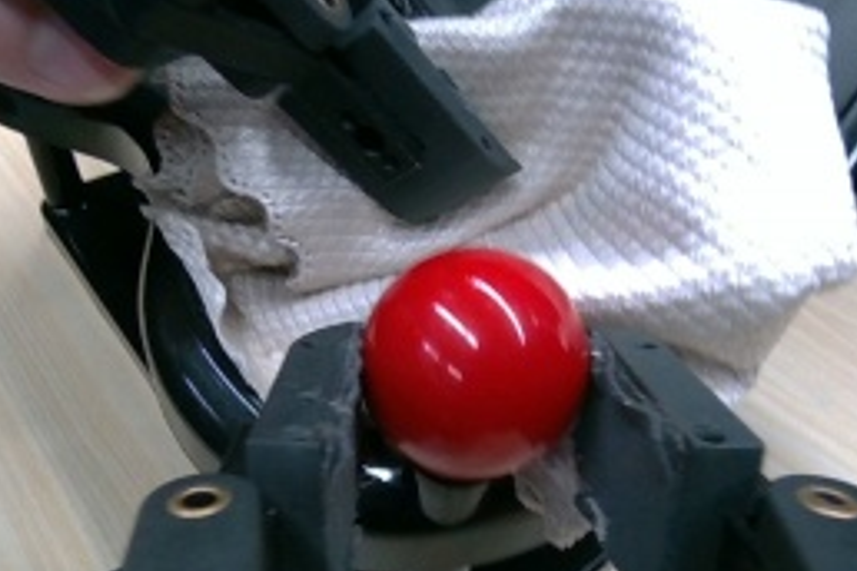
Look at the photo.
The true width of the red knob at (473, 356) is 2.6 cm.
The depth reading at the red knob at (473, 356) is 8.1 cm.
